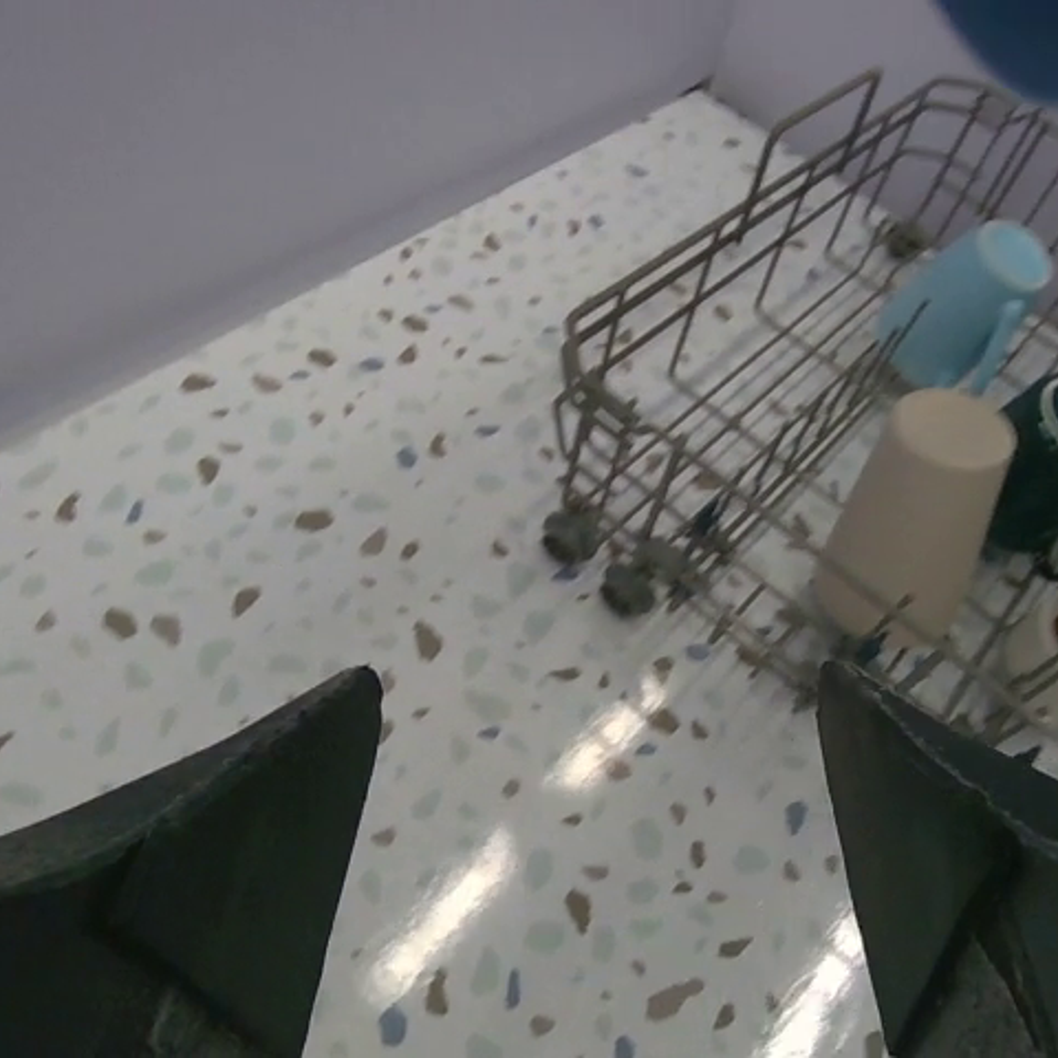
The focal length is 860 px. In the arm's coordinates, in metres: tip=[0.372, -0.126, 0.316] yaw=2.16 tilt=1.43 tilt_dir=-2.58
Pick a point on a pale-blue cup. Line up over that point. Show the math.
Pale-blue cup: at (1052, 49)
Where the gripper would land: (502, 948)
Error right in the image ≈ 0.095 m
Error up in the image ≈ 0.142 m
Image right, in the arm's axes = (cos(yaw), sin(yaw)) = (cos(2.16), sin(2.16)) = (-0.556, 0.831)
Image up, in the arm's axes = (-sin(yaw), cos(yaw)) = (-0.831, -0.556)
Move = error right × image right + error up × image up = 0.095 × (-0.556, 0.831) + 0.142 × (-0.831, -0.556) = (-0.171, 0.000) m
New position = tip + move = (0.372, -0.126) + (-0.171, 0.000) = (0.201, -0.126) m
Length of the move = √((-0.171)² + 0.000²) = 0.171 m
Lined up before the move (within 0.02 m)? 0.171 ≥ 0.02, so no
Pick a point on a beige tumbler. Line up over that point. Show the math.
Beige tumbler: at (909, 530)
Where the gripper would land: (502, 948)
Error right in the image ≈ 0.180 m
Error up in the image ≈ 0.180 m
Image right, in the arm's axes = (cos(yaw), sin(yaw)) = (cos(2.16), sin(2.16)) = (-0.556, 0.831)
Image up, in the arm's axes = (-sin(yaw), cos(yaw)) = (-0.831, -0.556)
Move = error right × image right + error up × image up = 0.180 × (-0.556, 0.831) + 0.180 × (-0.831, -0.556) = (-0.250, 0.049) m
New position = tip + move = (0.372, -0.126) + (-0.250, 0.049) = (0.122, -0.077) m
Length of the move = √((-0.250)² + 0.049²) = 0.255 m
Lined up before the move (within 0.02 m)? 0.255 ≥ 0.02, so no
